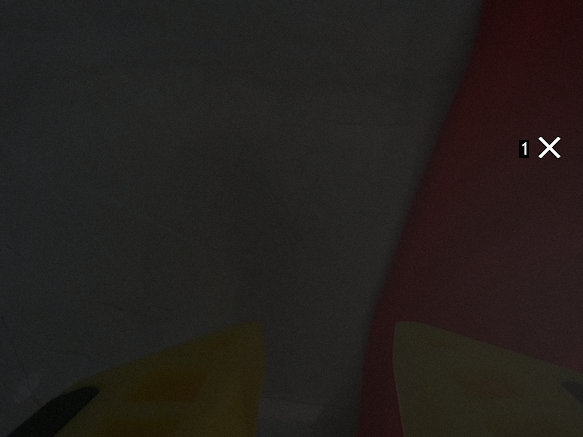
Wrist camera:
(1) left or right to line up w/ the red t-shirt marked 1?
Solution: right
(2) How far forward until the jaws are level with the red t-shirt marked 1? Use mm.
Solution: 78
